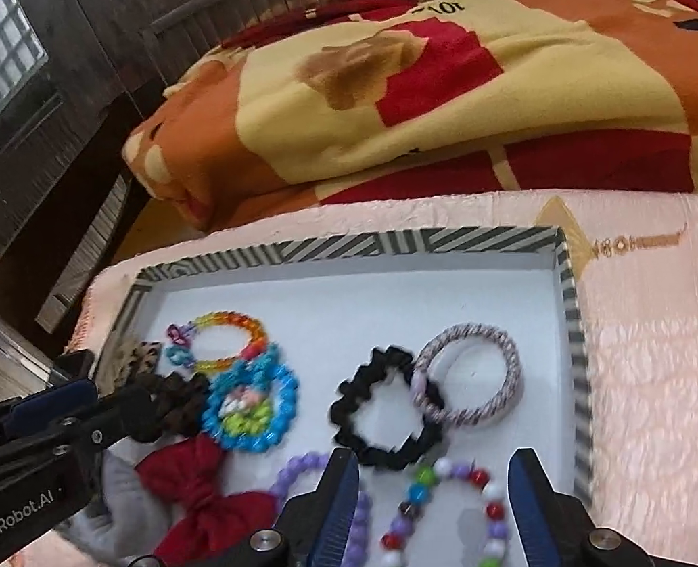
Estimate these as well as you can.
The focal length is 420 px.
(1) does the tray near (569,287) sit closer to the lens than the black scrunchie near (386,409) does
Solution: Yep
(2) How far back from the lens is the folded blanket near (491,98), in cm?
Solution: 23.2 centimeters
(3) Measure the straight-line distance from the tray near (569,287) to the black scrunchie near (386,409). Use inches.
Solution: 4.5 inches
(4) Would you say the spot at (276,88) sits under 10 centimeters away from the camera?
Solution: Nope
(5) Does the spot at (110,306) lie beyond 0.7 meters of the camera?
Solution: Nope
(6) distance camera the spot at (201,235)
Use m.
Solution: 0.413 meters
